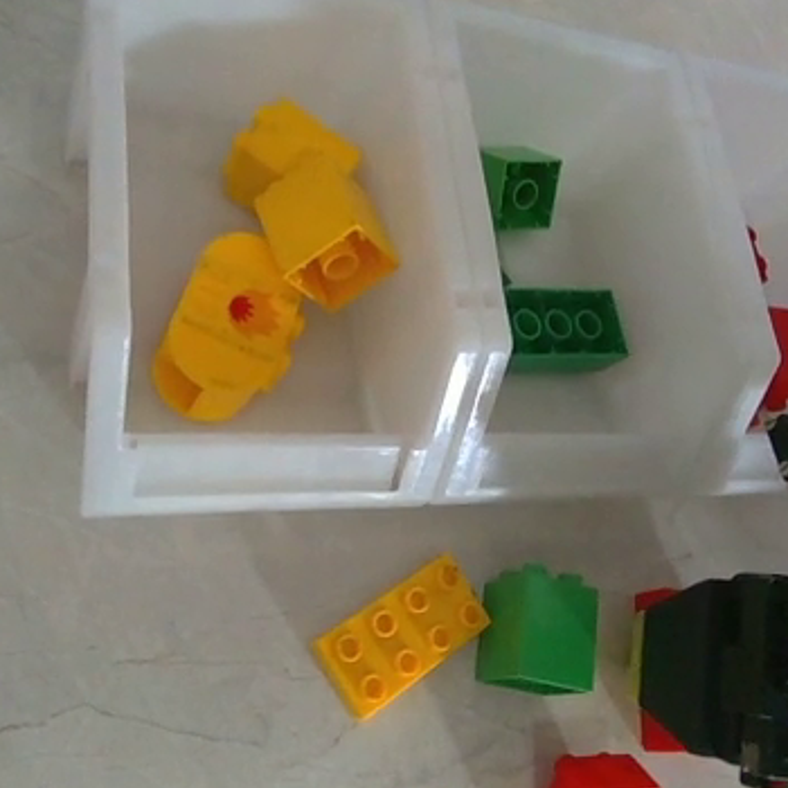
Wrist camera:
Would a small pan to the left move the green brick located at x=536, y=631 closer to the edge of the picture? yes
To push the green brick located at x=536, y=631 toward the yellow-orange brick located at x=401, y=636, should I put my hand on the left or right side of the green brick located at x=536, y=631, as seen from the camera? right
